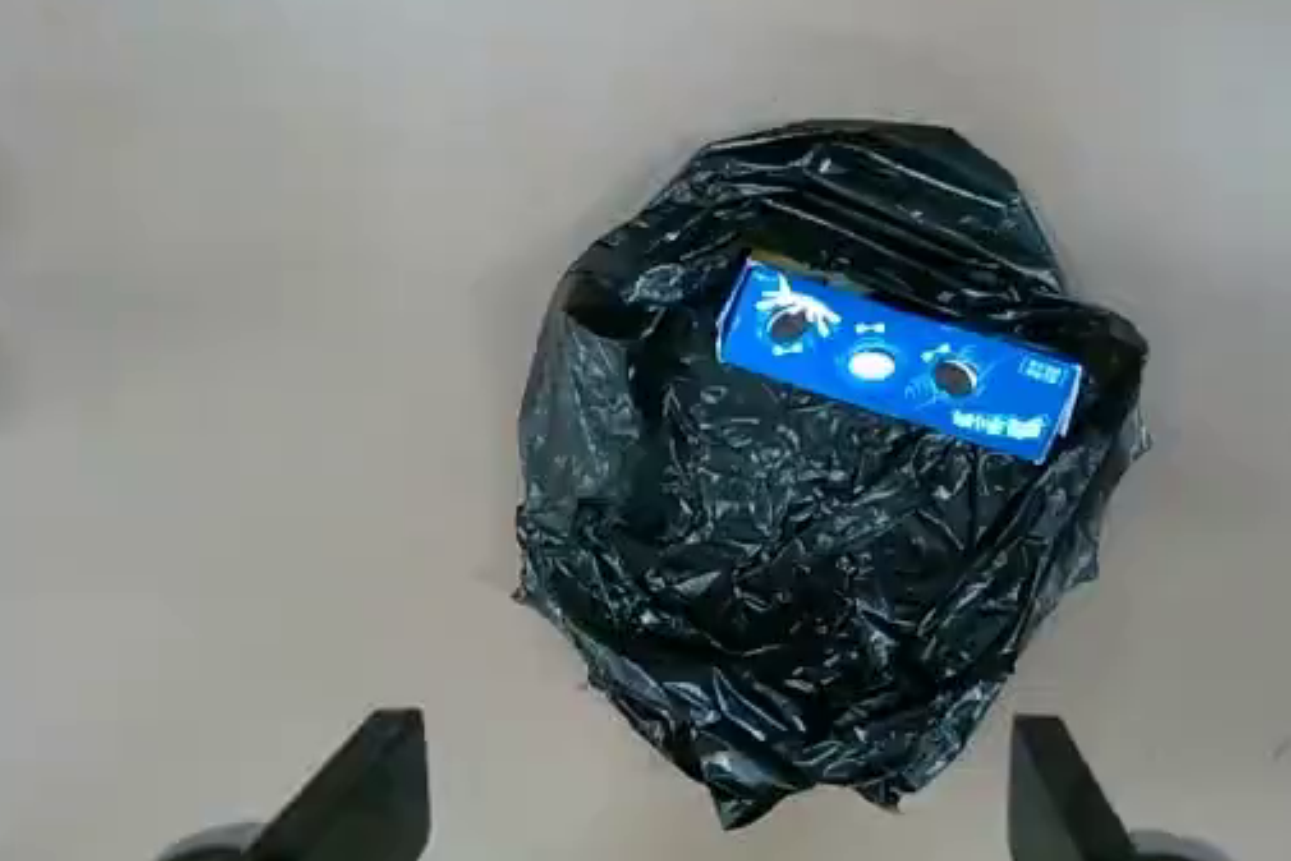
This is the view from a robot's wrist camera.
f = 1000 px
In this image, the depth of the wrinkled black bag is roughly 23.0 inches.
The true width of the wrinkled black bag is 13.2 inches.
